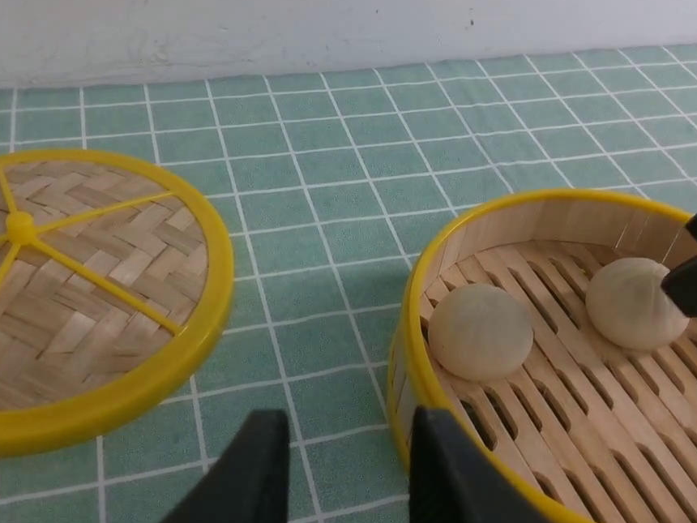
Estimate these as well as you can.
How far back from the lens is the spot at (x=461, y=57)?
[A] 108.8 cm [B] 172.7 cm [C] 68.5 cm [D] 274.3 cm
[C]
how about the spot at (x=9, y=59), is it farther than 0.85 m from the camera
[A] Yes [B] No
[B]
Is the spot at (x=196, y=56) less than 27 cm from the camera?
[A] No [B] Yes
[A]
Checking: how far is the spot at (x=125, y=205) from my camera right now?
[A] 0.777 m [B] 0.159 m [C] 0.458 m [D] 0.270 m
[C]
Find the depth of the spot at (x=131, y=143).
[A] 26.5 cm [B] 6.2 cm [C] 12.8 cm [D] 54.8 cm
[D]
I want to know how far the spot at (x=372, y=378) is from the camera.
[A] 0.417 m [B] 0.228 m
[A]
